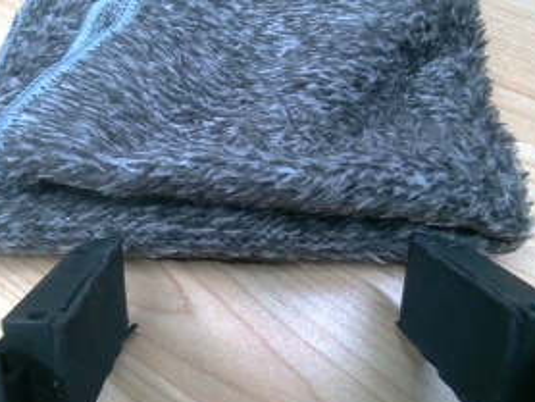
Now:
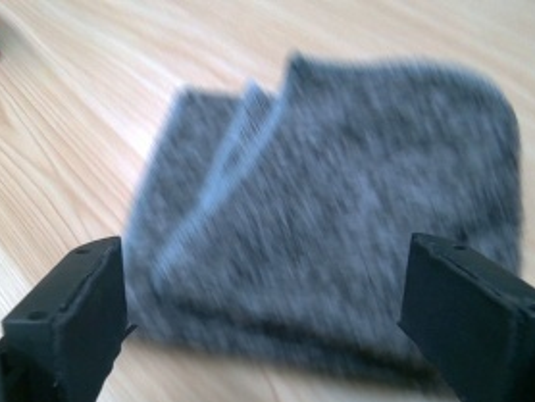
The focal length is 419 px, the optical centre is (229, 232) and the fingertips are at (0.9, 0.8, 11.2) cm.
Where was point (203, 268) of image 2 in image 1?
[53, 134]
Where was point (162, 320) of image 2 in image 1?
[9, 217]
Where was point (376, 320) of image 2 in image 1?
[305, 165]
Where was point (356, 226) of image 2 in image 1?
[272, 69]
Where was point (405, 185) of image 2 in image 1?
[328, 14]
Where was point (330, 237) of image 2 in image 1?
[236, 85]
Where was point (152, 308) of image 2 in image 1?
out of view
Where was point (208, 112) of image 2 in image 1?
out of view
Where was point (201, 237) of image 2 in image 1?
[53, 100]
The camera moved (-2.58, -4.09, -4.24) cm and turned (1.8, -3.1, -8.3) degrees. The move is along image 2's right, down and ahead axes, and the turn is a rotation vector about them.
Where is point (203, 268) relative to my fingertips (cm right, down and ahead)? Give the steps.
In image 1: (53, 134)
Lens distortion: small
Corrected for the turn = (53, 134) rotated by (-1.8, 3.1, 8.3) degrees = (95, 128)
Disparity in y = 128 - 268 = -140 px
Pixels from centre = 128 - 232 = -104 px
Depth = (focal length * move down - pixels from centre * move ahead) / disparity = (419 * (-4.09) - (-104) * (-4.24)) / (-140) = (-1713.71 - 440.96) / (-140) = -2154.67 / (-140) = 15.4 cm
Right of the camera = (x - centre x) * depth / focal length = (203 - 229) * 15.4 / 419 = -1.0 cm
Down from the camera = (y - centre y) * depth / focal length = (268 - 232) * 15.4 / 419 = 1.3 cm
Offset = (right, down, depth) - fingertips = (-1.0, 1.3, 15.4) - (0.9, 0.8, 11.2) = (-1.9, 0.5, 4.2) cm
Would the fingertips close on that exact spot? no
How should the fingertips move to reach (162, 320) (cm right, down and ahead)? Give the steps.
In image 1: (9, 217)
Lens distortion: small
Corrected for the turn = (9, 217) rotated by (-1.8, 3.1, 8.3) degrees = (41, 201)
Disparity in x = 41 - 162 = -121 px
Pixels from centre = 41 - 229 = -188 px
Depth = (focal length * move right - pixels from centre * move ahead) / disparity = (419 * (-2.58) - (-188) * (-4.24)) / (-121) = (-1081.02 - 797.12) / (-121) = -1878.14 / (-121) = 15.5 cm
Right of the camera = (x - centre x) * depth / focal length = (162 - 229) * 15.5 / 419 = -2.5 cm
Down from the camera = (y - centre y) * depth / focal length = (320 - 232) * 15.5 / 419 = 3.3 cm
Offset = (right, down, depth) - fingertips = (-2.5, 3.3, 15.5) - (0.9, 0.8, 11.2) = (-3.4, 2.5, 4.3) cm
Would the fingertips close on that exact spot? no
